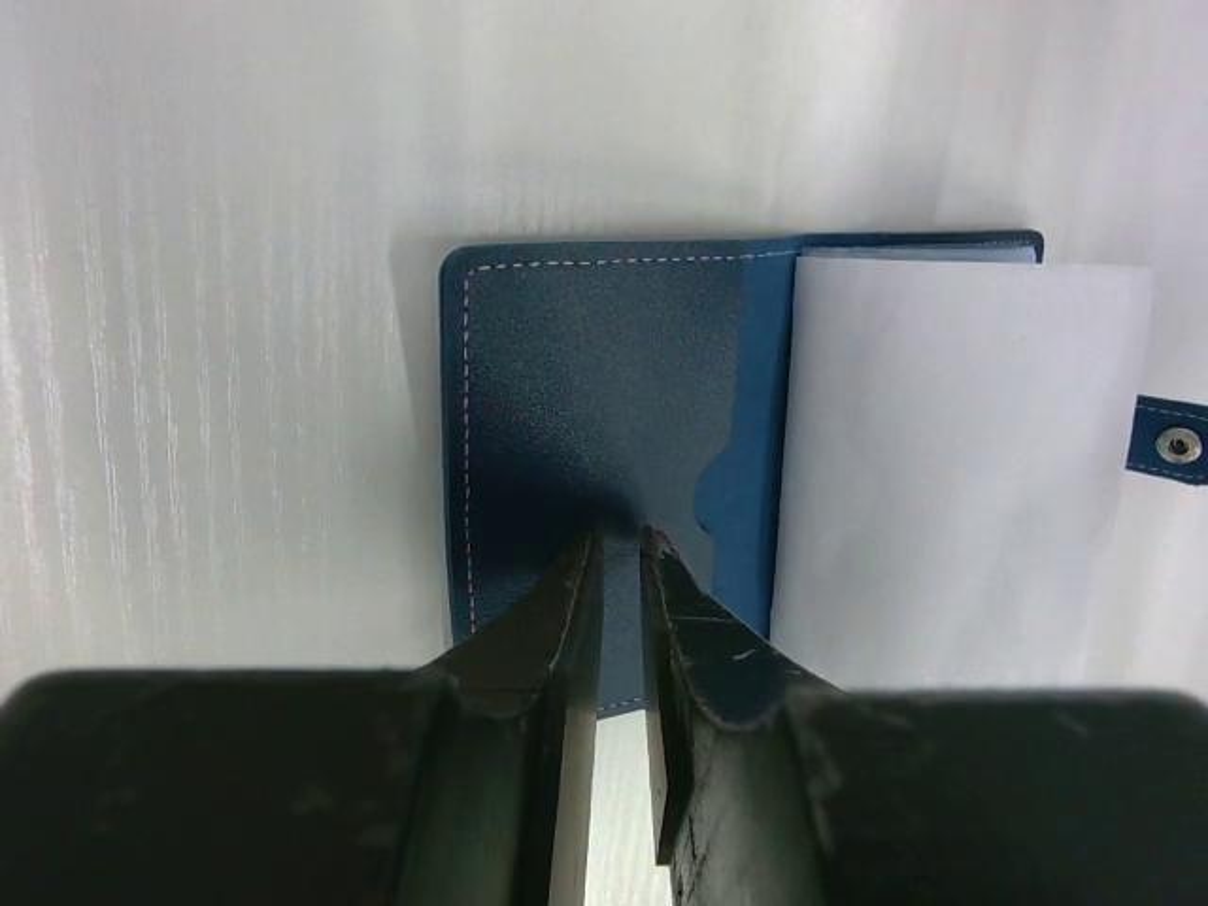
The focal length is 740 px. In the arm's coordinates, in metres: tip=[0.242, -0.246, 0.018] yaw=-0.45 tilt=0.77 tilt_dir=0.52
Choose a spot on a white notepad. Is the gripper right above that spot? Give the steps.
White notepad: at (954, 453)
Going straight down, the gripper lands at: (613, 545)
Offset right in the picture ≈ 0.057 m
Offset up in the picture ≈ 0.020 m
Picture right, in the arm's axes = (cos(yaw), sin(yaw)) = (cos(-0.45), sin(-0.45)) = (0.900, -0.435)
Picture up, in the arm's axes = (-sin(yaw), cos(yaw)) = (0.435, 0.900)
Move = offset right × picture right + offset up × picture up = 0.057 × (0.900, -0.435) + 0.020 × (0.435, 0.900) = (0.060, -0.007) m
Target = tip + move = (0.242, -0.246) + (0.060, -0.007) = (0.302, -0.253) m
Length of the move = √(0.060² + (-0.007)²) = 0.060 m
Lined up (within 0.02 m)? 0.060 ≥ 0.02, so no
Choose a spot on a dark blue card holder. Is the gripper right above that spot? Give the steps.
Dark blue card holder: at (586, 397)
Going straight down, the gripper lands at: (613, 545)
Offset right in the picture ≈ -0.006 m
Offset up in the picture ≈ 0.031 m
Picture right, in the arm's axes = (cos(yaw), sin(yaw)) = (cos(-0.45), sin(-0.45)) = (0.900, -0.435)
Picture up, in the arm's axes = (-sin(yaw), cos(yaw)) = (0.435, 0.900)
Move = offset right × picture right + offset up × picture up = -0.006 × (0.900, -0.435) + 0.031 × (0.435, 0.900) = (0.008, 0.031) m
Target = tip + move = (0.242, -0.246) + (0.008, 0.031) = (0.250, -0.215) m
Length of the move = √(0.008² + 0.031²) = 0.032 m
Lined up (within 0.02 m)? 0.032 ≥ 0.02, so no
